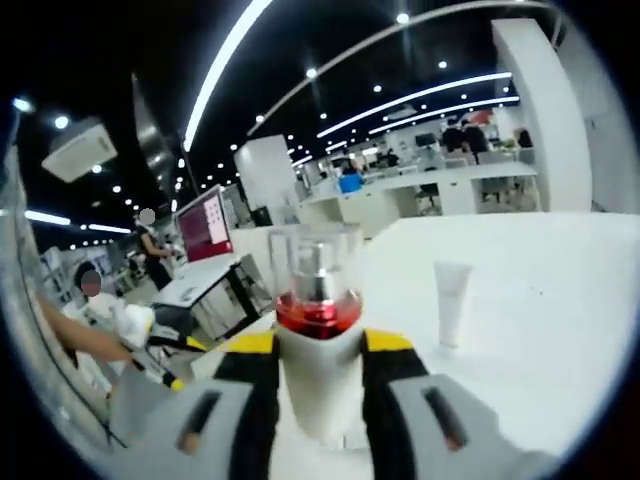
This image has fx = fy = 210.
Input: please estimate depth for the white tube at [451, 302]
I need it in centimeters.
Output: Close to 24.4 cm.
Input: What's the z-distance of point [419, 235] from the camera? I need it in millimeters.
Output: 811 mm from the camera.
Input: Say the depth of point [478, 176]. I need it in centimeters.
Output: Somewhere near 161.7 cm.
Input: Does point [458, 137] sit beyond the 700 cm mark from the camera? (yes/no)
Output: No
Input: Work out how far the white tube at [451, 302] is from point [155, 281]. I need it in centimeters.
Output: Roughly 261.3 cm in a straight line.
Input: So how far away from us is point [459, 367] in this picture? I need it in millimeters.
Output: Looks like 240 mm.
